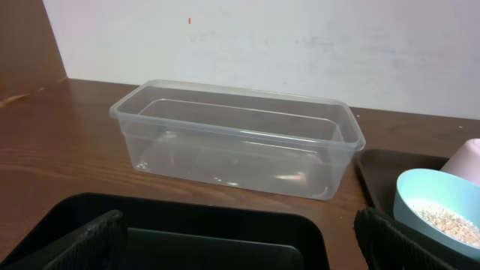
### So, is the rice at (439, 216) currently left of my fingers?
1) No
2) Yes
1

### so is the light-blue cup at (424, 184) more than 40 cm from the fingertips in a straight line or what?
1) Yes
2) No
2

